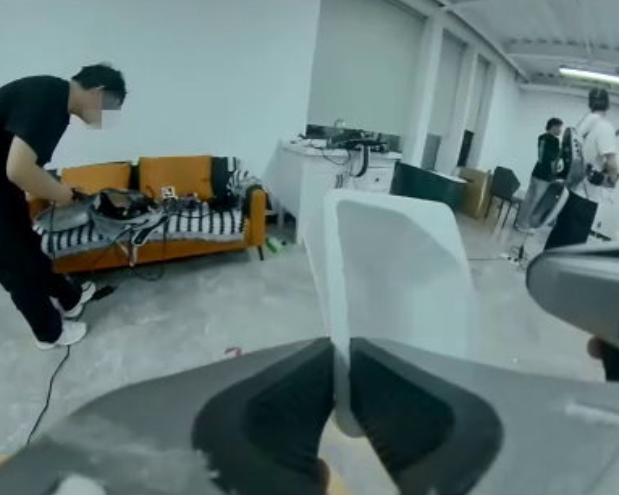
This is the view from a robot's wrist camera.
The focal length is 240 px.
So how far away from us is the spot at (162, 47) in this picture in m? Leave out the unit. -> 1.24
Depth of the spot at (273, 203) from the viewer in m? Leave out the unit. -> 2.25
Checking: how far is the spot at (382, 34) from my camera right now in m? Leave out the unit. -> 1.93
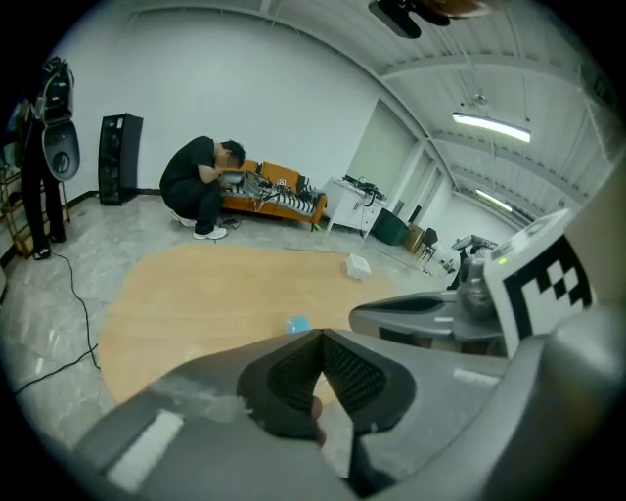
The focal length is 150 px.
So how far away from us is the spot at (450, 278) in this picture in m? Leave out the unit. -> 3.09
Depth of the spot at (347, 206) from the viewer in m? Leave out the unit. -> 2.20
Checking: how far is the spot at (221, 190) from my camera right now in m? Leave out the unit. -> 1.21
